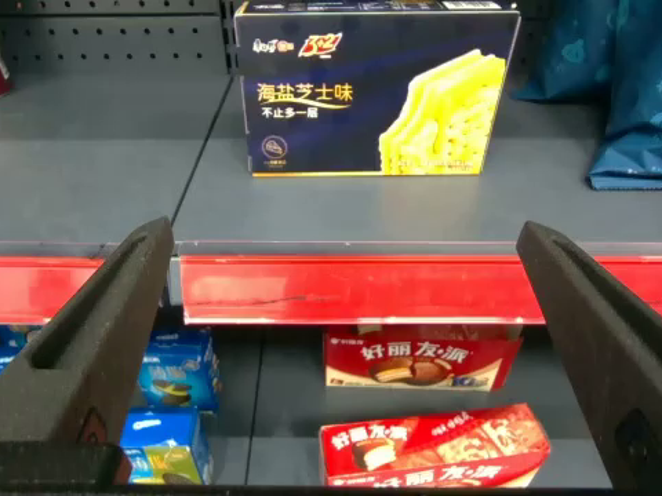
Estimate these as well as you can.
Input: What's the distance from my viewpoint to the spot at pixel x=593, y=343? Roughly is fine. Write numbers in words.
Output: Ninety-three millimetres
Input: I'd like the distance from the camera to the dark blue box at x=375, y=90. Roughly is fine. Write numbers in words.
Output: Two hundred eighty-six millimetres
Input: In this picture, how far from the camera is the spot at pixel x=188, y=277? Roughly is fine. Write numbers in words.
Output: Two hundred sixty-three millimetres
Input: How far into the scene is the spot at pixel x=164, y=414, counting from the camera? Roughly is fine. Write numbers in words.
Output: Four hundred eighty-eight millimetres
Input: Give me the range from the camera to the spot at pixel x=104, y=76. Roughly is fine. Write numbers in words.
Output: Four hundred eighty-five millimetres
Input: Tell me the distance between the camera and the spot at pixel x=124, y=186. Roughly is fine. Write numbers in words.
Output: Three hundred thirteen millimetres
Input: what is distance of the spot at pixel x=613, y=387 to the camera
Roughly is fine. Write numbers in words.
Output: Eighty-six millimetres
